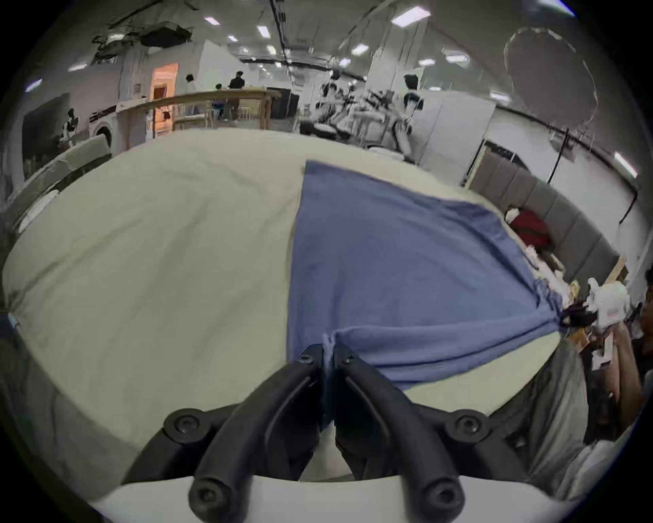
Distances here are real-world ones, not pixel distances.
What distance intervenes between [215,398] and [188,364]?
0.027 metres

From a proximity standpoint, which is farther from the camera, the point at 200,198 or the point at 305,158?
the point at 305,158

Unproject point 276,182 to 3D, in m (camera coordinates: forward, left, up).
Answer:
(0.293, 0.082, 0.130)

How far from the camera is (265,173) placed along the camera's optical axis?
31.7cm

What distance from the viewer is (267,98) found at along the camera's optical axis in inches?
47.87

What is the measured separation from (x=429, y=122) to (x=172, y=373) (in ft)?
13.008

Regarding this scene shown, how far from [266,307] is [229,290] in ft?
0.102

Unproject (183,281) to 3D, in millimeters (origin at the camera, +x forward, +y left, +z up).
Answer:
(124, 112, -15)

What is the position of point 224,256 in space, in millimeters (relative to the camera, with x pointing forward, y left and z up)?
(152, 88, 4)

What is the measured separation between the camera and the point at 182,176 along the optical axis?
25.8cm

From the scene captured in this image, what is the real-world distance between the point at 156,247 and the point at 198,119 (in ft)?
9.946

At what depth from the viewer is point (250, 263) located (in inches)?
6.12

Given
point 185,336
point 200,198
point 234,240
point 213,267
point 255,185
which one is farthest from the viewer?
point 255,185

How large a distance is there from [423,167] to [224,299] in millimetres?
3681

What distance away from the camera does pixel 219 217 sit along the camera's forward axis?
0.192 m

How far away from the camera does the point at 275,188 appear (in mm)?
275

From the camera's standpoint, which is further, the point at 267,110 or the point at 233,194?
the point at 267,110

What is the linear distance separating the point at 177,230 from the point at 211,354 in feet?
0.454

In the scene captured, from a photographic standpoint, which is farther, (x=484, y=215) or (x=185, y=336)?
(x=484, y=215)

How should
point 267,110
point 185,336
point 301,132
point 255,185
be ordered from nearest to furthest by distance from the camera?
point 185,336, point 255,185, point 267,110, point 301,132

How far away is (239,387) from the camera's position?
92mm

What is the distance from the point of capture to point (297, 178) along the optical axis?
329mm

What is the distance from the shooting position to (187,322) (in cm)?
10.4
